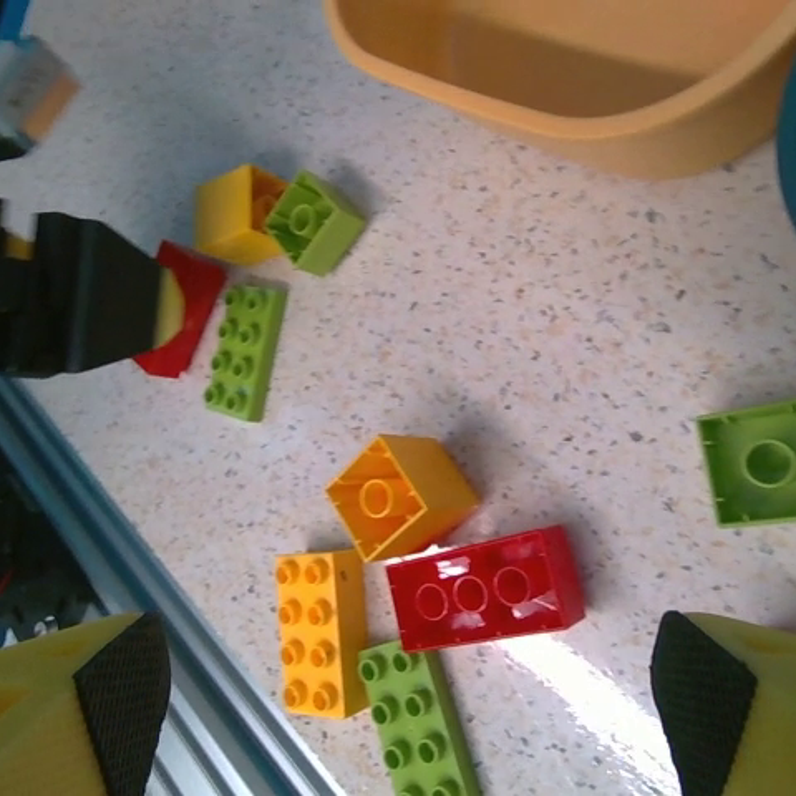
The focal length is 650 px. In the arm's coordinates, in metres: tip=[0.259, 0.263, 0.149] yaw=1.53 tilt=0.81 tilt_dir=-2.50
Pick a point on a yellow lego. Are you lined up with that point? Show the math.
Yellow lego: pixel (403, 493)
Going straight down, the gripper lands at: (647, 559)
Gap right in the picture ~ -0.070 m
Gap up in the picture ~ 0.022 m
Picture right, in the arm's axes = (cos(yaw), sin(yaw)) = (cos(1.53), sin(1.53)) = (0.041, 0.999)
Picture up, in the arm's axes = (-sin(yaw), cos(yaw)) = (-0.999, 0.041)
Move = gap right * picture right + gap up * picture up = -0.070 * (0.041, 0.999) + 0.022 * (-0.999, 0.041) = (-0.025, -0.069) m
Goal = tip + move = (0.259, 0.263) + (-0.025, -0.069) = (0.234, 0.194) m
Distance to move = sqrt((-0.025)**2 + (-0.069)**2) = 0.073 m
Lined up (within 0.02 m)? 0.073 >= 0.02, so no
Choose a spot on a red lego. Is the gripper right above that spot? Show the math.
Red lego: pixel (506, 587)
Going straight down, the gripper lands at: (647, 559)
Gap right in the picture ~ -0.041 m
Gap up in the picture ~ -0.009 m
Picture right, in the arm's axes = (cos(yaw), sin(yaw)) = (cos(1.53), sin(1.53)) = (0.041, 0.999)
Picture up, in the arm's axes = (-sin(yaw), cos(yaw)) = (-0.999, 0.041)
Move = gap right * picture right + gap up * picture up = -0.041 * (0.041, 0.999) + (-0.009) * (-0.999, 0.041) = (0.007, -0.041) m
Goal = tip + move = (0.259, 0.263) + (0.007, -0.041) = (0.266, 0.222) m
Distance to move = sqrt(0.007**2 + (-0.041)**2) = 0.042 m
Lined up (within 0.02 m)? 0.042 >= 0.02, so no
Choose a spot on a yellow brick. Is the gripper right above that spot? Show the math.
Yellow brick: pixel (234, 203)
Going straight down, the gripper lands at: (647, 559)
Gap right in the picture ~ -0.160 m
Gap up in the picture ~ 0.152 m
Picture right, in the arm's axes = (cos(yaw), sin(yaw)) = (cos(1.53), sin(1.53)) = (0.041, 0.999)
Picture up, in the arm's axes = (-sin(yaw), cos(yaw)) = (-0.999, 0.041)
Move = gap right * picture right + gap up * picture up = -0.160 * (0.041, 0.999) + 0.152 * (-0.999, 0.041) = (-0.158, -0.154) m
Goal = tip + move = (0.259, 0.263) + (-0.158, -0.154) = (0.101, 0.109) m
Distance to move = sqrt((-0.158)**2 + (-0.154)**2) = 0.221 m
Lined up (within 0.02 m)? 0.221 >= 0.02, so no
